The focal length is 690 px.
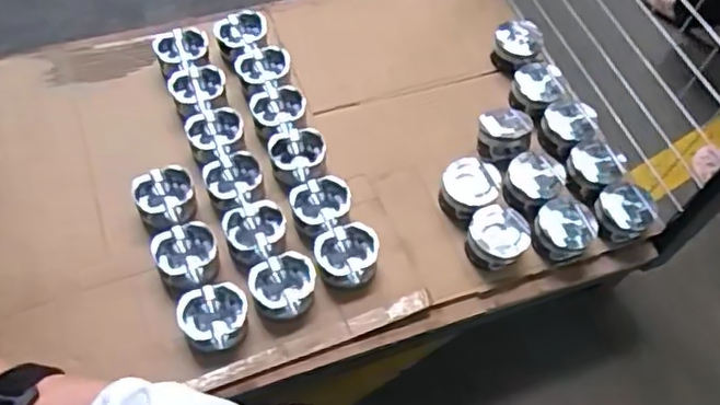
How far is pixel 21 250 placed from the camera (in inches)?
38.91

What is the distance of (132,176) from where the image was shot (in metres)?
1.03

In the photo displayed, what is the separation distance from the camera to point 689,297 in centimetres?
122.3

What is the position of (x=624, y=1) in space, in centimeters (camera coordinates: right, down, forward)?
(44.5, -33.8, 115.3)

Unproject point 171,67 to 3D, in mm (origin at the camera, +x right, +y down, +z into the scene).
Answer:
(-311, -223, 1129)

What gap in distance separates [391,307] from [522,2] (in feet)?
2.32

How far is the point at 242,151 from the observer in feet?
3.41

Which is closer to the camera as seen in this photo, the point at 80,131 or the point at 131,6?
the point at 80,131

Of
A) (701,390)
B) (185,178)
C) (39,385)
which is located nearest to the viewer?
(39,385)

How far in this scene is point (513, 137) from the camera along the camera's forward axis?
108.6cm

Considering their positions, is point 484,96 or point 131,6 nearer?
point 484,96

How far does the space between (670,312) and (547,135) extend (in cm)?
39.2

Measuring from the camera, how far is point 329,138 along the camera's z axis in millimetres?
1149

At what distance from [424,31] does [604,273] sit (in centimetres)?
55.1

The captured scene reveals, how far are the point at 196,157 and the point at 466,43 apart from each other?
0.54 meters

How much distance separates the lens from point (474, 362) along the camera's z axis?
1173 millimetres

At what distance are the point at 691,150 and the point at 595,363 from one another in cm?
47.5

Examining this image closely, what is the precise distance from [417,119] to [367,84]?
0.377 feet

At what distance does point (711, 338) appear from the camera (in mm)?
1188

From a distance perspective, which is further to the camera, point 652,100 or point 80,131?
point 652,100

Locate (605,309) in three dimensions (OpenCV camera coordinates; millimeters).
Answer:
(432, 188, 1205)

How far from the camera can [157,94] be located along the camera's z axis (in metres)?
1.13

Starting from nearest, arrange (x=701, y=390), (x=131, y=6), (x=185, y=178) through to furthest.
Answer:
(x=185, y=178), (x=701, y=390), (x=131, y=6)
